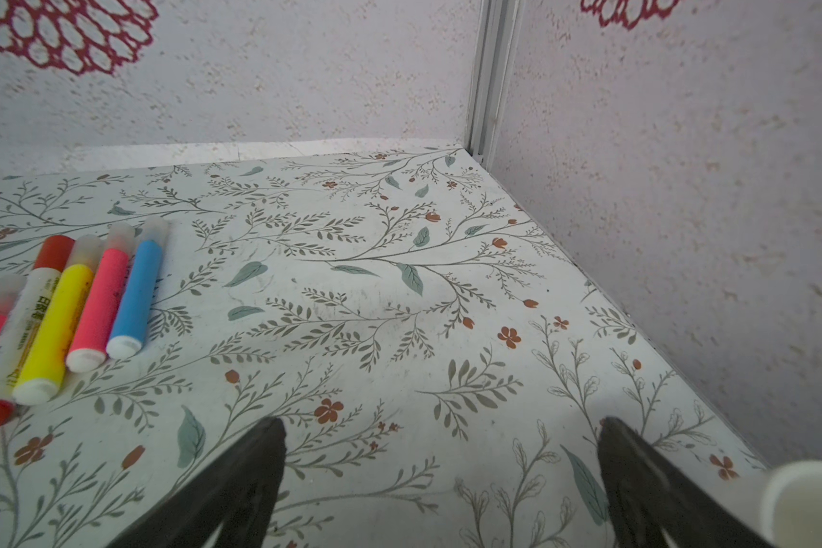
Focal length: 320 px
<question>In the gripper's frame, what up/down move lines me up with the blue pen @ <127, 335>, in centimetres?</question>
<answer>down by 4.1</answer>
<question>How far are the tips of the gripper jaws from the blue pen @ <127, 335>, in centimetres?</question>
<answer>21.2</answer>
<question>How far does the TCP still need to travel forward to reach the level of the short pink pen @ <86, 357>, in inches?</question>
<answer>3.1</answer>
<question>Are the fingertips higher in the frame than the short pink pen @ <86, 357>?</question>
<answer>no</answer>
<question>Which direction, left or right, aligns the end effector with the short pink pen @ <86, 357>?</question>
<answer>left</answer>
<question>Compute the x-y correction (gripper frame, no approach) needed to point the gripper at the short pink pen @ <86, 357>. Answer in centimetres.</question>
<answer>left by 20.1; down by 4.5</answer>
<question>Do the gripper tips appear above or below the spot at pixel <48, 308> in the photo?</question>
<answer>below</answer>
